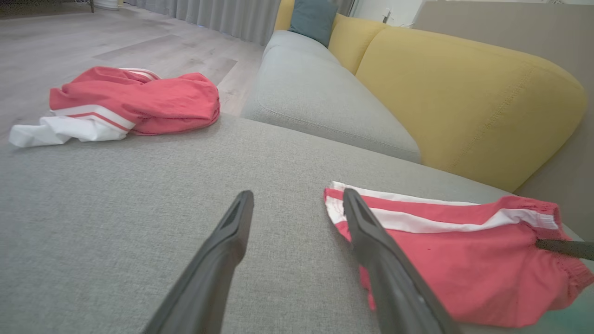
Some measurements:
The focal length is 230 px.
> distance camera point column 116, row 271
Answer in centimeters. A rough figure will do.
16 centimeters
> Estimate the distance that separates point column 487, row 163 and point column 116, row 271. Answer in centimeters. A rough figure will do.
84 centimeters
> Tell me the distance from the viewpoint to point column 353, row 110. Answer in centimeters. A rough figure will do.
70 centimeters
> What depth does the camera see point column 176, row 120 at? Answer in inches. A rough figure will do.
12 inches
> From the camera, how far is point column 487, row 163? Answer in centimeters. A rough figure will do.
64 centimeters
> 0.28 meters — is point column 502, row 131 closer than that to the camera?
no
